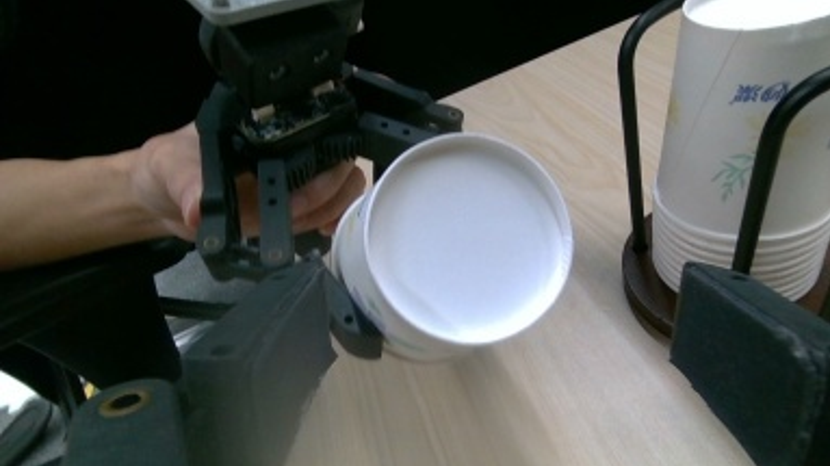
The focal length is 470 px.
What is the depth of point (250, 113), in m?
0.19
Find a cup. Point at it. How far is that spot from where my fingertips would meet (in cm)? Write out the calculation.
Where the fingertips would meet: at (495, 284), depth ≈ 11.2 cm
Cup: at (454, 241), depth ≈ 11.8 cm
Forward = object depth − fingertip depth = 11.8 − 11.2 = 0.6 cm
Right of the fingertips ≈ -1.0 cm
Down from the fingertips ≈ -1.0 cm
Total distance = √(forward² + right² + down²) = √(0.6² + (-1.0)² + (-1.0)²) = 1.5 cm
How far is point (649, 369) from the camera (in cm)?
21.7
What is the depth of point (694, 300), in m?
0.09
